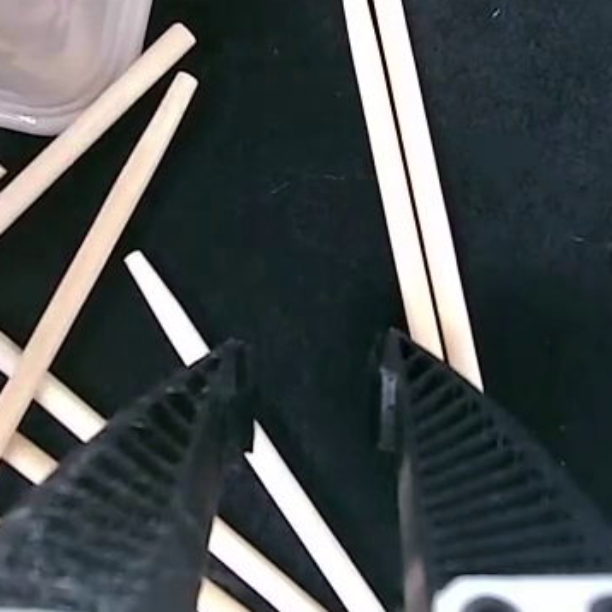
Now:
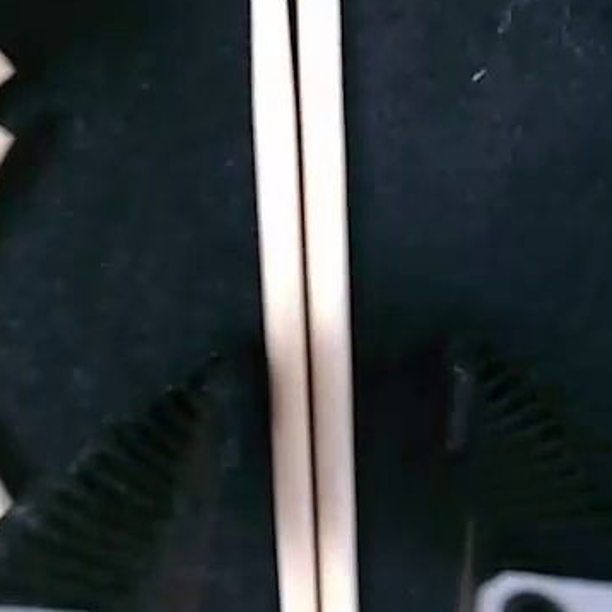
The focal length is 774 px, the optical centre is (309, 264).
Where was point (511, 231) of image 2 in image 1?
[541, 112]
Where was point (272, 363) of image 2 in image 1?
[386, 223]
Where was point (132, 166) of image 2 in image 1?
[274, 102]
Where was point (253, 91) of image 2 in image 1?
[349, 43]
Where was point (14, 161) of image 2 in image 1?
[196, 109]
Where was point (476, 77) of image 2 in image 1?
[494, 14]
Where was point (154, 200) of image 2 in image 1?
[290, 123]
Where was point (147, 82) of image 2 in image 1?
[279, 47]
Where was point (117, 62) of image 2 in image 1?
[258, 37]
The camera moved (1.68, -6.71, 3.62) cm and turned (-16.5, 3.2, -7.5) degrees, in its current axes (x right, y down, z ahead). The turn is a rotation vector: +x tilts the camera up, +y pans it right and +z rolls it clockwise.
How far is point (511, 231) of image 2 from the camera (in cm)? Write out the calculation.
Match in image 1: (541, 112)
Lens distortion: small
With the camera's turn undone = (541, 112) rotated by (16.5, -3.2, 7.5) degrees = (550, -102)
Disparity in y = -102 - 231 = -333 px
Pixels from centre = -102 - 264 = -366 px
Depth = (focal length * move down - pixels from centre * move ahead) / disparity = (774 * (-6.71) - (-366) * 3.62) / (-333) = (-5193.54 - (-1324.92)) / (-333) = -3868.62 / (-333) = 11.6 cm
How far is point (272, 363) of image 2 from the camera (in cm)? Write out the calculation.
Match in image 1: (386, 223)
Lens distortion: small
With the camera's turn undone = (386, 223) rotated by (16.5, -3.2, 7.5) degrees = (366, -1)
Disparity in y = -1 - 363 = -364 px
Pixels from centre = -1 - 264 = -265 px
Depth = (focal length * move down - pixels from centre * move ahead) / disparity = (774 * (-6.71) - (-265) * 3.62) / (-364) = (-5193.54 - (-959.3)) / (-364) = -4234.24 / (-364) = 11.6 cm
